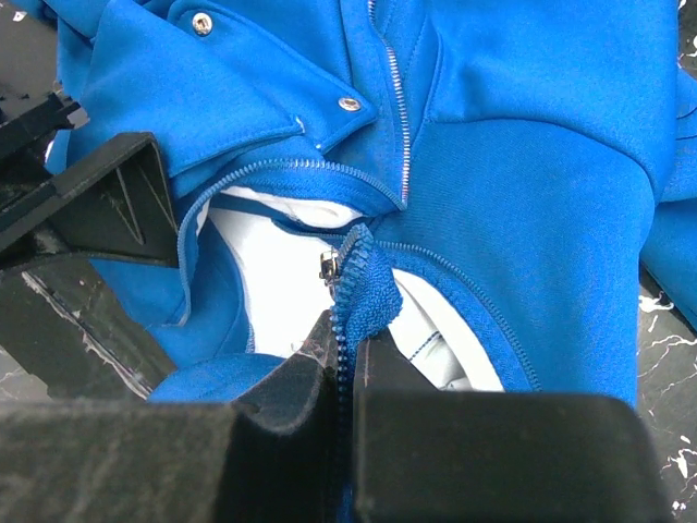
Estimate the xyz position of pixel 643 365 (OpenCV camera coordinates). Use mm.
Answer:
(187, 66, 286)

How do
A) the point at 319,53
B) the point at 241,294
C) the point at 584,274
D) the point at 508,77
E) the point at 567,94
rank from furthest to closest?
the point at 241,294 > the point at 319,53 > the point at 508,77 > the point at 567,94 > the point at 584,274

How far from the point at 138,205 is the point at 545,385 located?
21.4 cm

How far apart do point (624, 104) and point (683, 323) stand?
14.8 centimetres

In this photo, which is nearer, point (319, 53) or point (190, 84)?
point (190, 84)

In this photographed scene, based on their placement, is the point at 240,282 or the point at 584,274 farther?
the point at 240,282

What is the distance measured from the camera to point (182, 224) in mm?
244

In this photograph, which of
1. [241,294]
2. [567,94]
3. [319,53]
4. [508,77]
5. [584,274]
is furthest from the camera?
[241,294]

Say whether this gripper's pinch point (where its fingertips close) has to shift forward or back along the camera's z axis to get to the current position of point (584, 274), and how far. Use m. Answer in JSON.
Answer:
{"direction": "forward", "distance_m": 0.061}

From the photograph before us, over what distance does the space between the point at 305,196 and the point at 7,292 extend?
0.280m

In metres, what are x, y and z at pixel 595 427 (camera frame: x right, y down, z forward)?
(0.017, 0.011, 0.031)

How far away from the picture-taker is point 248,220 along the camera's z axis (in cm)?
33.8

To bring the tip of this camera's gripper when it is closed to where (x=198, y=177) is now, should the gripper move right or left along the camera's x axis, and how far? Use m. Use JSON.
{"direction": "left", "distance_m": 0.076}

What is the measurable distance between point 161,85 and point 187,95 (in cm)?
1.6

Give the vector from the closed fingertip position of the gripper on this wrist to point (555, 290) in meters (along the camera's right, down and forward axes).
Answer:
(0.097, -0.005, 0.070)

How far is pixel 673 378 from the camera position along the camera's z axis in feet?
0.925

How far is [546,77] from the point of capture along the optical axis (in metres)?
0.255

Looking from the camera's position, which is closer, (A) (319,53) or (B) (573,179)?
(B) (573,179)

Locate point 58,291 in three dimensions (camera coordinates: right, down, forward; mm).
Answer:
(-220, 23, 370)

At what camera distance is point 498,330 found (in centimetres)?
24.6

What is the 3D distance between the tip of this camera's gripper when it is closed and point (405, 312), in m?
0.162

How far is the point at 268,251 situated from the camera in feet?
1.093

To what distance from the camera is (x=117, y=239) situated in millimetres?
229

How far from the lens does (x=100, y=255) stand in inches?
8.53

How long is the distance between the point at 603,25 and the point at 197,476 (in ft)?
1.007

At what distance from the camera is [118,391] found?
1.163 feet

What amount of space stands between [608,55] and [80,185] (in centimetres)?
26.6
